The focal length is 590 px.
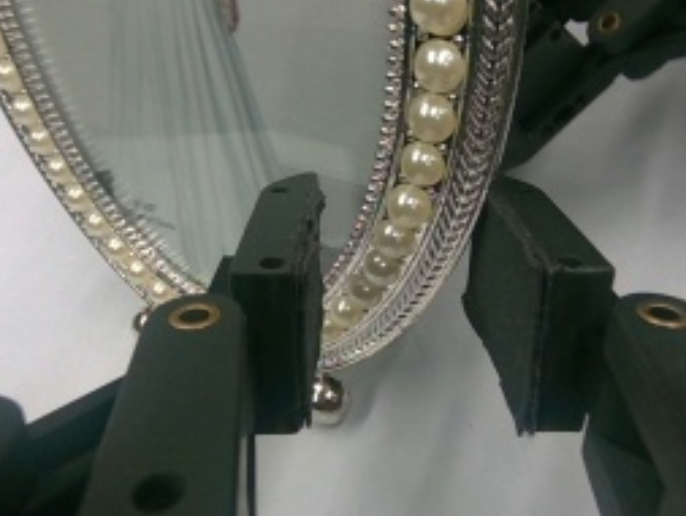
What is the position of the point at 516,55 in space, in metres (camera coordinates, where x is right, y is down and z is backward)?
(0.024, -0.028, -0.081)

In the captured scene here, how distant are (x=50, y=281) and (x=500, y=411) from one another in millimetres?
147

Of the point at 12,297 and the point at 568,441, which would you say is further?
the point at 12,297

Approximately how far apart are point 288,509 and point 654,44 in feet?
0.448

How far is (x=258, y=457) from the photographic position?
14.6cm

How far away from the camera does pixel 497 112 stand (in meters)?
0.085

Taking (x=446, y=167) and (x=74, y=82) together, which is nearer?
(x=446, y=167)

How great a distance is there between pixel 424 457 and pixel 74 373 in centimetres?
10.3

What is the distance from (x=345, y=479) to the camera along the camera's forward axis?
0.138 m

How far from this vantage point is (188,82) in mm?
127

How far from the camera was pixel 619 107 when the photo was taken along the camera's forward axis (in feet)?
0.617

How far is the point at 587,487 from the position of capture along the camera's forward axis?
4.94 inches

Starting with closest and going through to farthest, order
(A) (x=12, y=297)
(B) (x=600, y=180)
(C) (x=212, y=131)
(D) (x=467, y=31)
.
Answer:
1. (D) (x=467, y=31)
2. (C) (x=212, y=131)
3. (B) (x=600, y=180)
4. (A) (x=12, y=297)

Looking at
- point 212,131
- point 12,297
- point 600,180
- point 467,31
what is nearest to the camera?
point 467,31

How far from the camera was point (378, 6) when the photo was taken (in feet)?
0.294

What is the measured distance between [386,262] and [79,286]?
127 mm

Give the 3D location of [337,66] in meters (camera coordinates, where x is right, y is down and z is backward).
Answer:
(-0.001, -0.033, -0.100)

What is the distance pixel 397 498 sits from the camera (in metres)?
0.133

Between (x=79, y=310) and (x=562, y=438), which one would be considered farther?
(x=79, y=310)

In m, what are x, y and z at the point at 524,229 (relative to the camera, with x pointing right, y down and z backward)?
(0.027, -0.004, -0.086)

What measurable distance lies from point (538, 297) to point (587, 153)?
0.392 feet

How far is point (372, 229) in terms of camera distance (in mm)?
102

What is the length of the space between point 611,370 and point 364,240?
46mm
